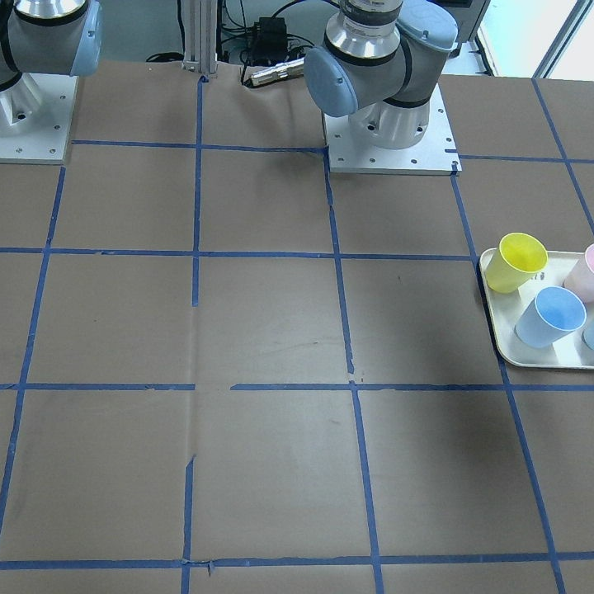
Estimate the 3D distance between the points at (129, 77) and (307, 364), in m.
0.704
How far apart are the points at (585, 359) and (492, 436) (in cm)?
21.4
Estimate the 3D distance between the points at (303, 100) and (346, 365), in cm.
58.0
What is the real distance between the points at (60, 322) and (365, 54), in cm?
61.9
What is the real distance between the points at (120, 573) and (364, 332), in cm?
49.2
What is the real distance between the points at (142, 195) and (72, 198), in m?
0.123
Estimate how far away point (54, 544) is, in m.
0.737
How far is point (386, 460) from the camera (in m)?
0.812
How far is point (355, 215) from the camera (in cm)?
103.2
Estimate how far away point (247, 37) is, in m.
2.231
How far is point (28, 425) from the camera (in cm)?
81.0
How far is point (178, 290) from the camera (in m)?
0.938
